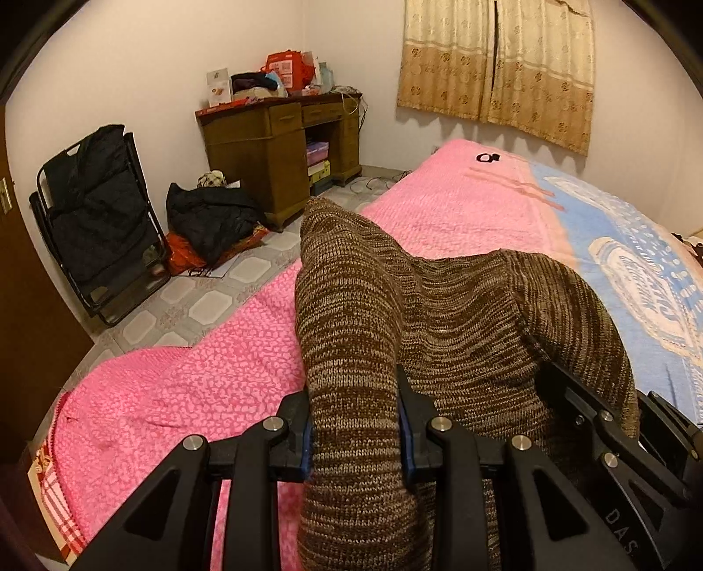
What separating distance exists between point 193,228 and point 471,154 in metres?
1.327

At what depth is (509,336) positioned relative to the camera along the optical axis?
0.134 metres

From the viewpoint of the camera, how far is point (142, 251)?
39.77 inches

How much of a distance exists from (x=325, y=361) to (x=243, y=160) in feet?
5.185

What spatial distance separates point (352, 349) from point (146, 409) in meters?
0.178

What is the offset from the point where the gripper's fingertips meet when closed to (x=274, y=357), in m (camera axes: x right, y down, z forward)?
(-0.060, 0.006, 0.064)

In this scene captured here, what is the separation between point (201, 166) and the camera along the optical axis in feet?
4.405

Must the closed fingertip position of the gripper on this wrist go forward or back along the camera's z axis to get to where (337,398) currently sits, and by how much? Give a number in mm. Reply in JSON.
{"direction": "back", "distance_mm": 45}

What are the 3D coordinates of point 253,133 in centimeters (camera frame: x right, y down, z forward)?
(-53.0, -89.3, 114.6)

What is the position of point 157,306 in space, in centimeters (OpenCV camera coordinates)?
(-98.3, 1.5, 108.8)

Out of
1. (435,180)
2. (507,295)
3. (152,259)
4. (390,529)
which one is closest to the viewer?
(390,529)

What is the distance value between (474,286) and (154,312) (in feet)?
4.549

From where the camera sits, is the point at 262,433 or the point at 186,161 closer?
the point at 262,433

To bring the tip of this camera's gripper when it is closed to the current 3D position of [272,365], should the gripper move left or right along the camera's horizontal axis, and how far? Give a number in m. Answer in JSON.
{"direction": "left", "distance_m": 0.060}

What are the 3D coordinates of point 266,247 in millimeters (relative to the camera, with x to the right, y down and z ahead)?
(-480, -306, 1407)

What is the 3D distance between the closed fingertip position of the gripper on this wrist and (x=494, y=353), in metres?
0.079

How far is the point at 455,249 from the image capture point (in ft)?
0.989

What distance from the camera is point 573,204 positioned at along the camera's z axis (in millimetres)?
519

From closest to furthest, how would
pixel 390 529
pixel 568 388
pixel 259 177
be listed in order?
pixel 390 529, pixel 568 388, pixel 259 177

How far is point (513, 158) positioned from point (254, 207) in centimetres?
131.7

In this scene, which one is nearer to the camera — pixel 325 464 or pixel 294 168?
pixel 325 464

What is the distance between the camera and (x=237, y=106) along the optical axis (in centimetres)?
104.1

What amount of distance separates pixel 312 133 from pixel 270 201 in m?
0.729

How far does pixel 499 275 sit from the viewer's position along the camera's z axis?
0.158 meters

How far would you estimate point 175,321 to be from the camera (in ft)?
3.365

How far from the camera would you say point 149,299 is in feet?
3.685

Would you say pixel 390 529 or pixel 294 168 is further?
pixel 294 168
